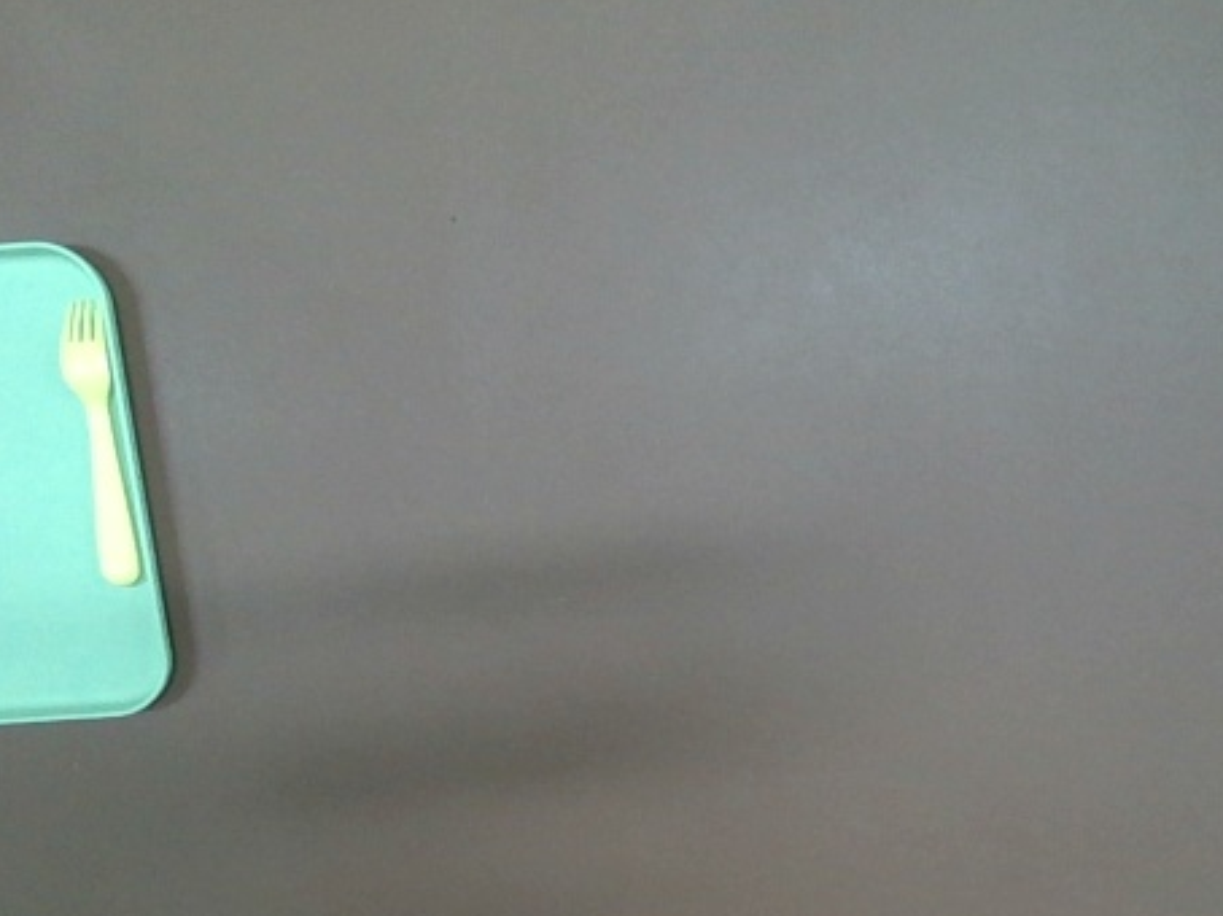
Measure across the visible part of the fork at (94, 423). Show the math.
True span ~ 15.7 cm
Edge pixels: (75, 303), (120, 585)
Apparent span = sqrt((120 - 75)**2 + (585 - 303)**2) = 286 px
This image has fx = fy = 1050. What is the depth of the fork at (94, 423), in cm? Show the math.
Distance = focal length * true span / apparent span = 1050 * 15.7 / 286 = 57.6 cm
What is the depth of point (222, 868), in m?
0.63
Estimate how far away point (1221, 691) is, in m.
0.61
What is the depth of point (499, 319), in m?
0.57
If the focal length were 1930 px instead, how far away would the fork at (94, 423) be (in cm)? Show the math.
Distance = focal length * true span / apparent span = 1930 * 15.7 / 286 = 105.9 cm
